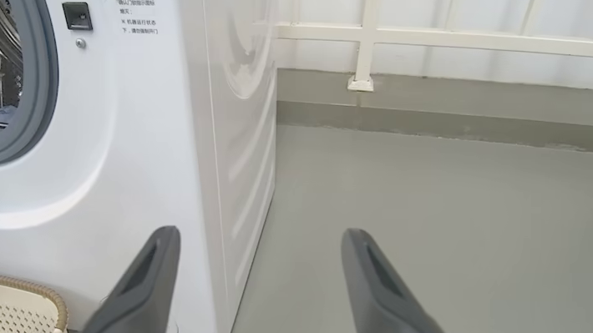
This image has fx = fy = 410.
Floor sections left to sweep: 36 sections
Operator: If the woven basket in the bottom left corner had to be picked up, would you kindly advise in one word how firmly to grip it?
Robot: Gently
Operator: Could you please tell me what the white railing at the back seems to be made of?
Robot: Painted metal
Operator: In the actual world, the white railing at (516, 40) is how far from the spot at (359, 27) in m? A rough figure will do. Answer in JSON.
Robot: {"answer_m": 0.37}
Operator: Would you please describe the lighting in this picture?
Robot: Bright, even and diffuse
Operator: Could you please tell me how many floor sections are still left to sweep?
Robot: 36 sections
